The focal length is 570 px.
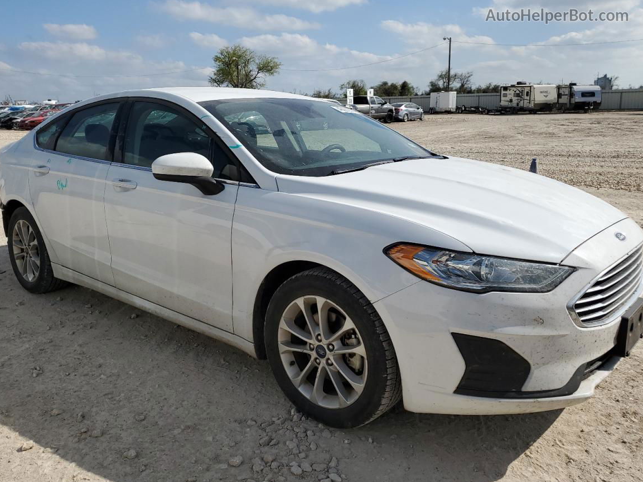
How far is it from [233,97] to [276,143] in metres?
0.59

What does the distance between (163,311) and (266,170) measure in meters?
1.22

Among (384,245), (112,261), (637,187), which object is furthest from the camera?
(637,187)

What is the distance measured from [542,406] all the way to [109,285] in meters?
2.89

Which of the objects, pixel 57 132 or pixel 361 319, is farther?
pixel 57 132

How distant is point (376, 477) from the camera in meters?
2.57

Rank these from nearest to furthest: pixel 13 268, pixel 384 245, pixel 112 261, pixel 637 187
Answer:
pixel 384 245
pixel 112 261
pixel 13 268
pixel 637 187

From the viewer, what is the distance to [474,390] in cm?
242

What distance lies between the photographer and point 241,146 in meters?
3.16

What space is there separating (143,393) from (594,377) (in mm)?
2376

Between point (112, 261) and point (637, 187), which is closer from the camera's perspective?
point (112, 261)

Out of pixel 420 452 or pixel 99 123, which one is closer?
pixel 420 452

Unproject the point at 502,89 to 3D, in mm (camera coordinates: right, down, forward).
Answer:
(16603, -13885, 52483)

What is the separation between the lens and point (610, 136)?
69.5ft

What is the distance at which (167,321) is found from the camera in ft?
13.7

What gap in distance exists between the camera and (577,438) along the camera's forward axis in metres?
2.83

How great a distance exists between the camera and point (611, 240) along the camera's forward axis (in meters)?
2.71

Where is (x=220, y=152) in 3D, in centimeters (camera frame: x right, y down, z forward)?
(-57, -50, 321)

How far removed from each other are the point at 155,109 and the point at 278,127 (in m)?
0.87

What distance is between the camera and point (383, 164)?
342 cm

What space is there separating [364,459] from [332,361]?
1.55ft

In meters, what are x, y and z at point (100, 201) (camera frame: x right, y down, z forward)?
(-1.49, -0.27, 3.82)

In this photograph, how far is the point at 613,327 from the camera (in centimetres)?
252
